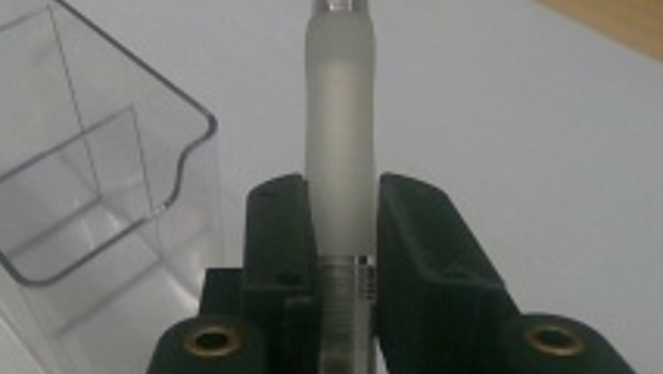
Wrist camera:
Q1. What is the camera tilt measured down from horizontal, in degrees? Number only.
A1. 48

